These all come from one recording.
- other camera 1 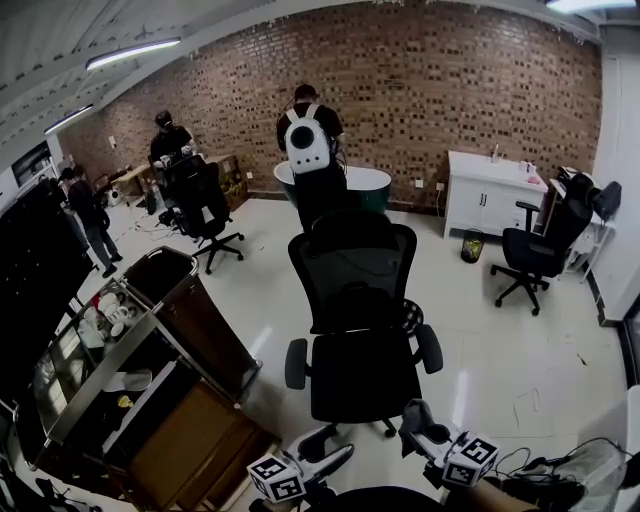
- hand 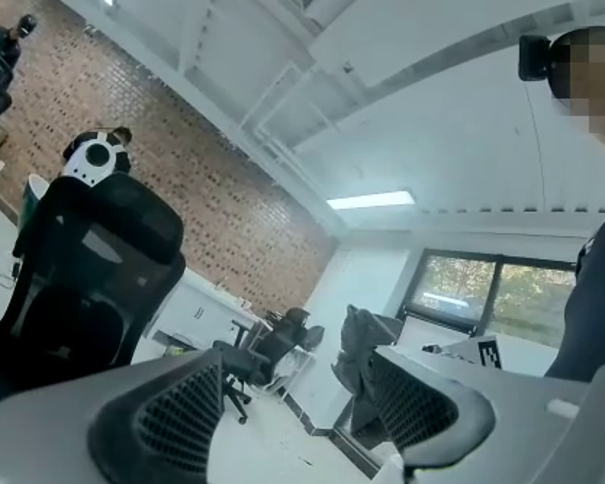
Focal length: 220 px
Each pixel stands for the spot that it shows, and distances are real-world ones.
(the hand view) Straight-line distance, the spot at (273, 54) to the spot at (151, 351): 323 cm.
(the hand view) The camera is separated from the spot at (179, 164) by 250 cm.
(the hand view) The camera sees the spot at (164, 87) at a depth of 229 cm.
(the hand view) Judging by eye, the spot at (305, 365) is 272 cm from the camera.
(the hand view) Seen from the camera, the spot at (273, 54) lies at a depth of 180 cm.
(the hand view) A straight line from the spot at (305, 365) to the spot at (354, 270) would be 157 cm long.
